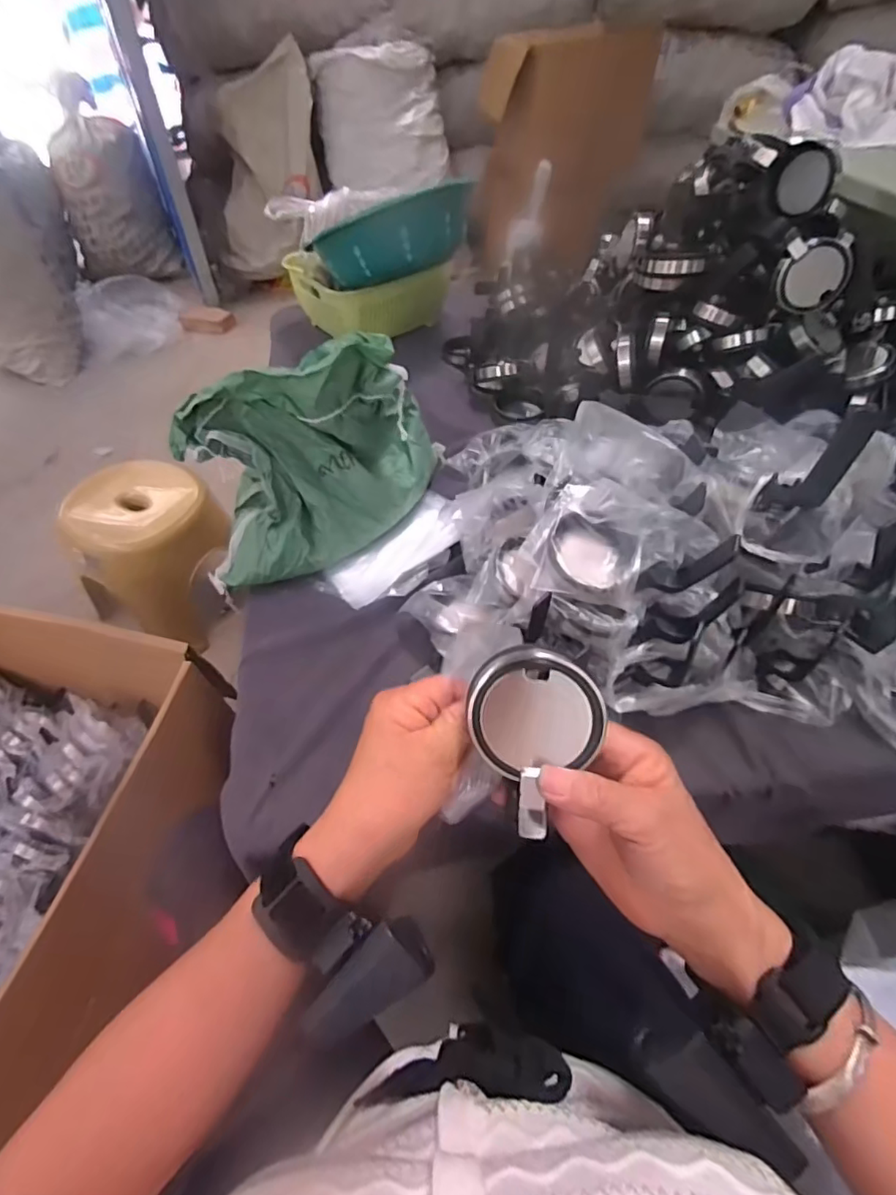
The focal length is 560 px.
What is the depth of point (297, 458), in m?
0.494
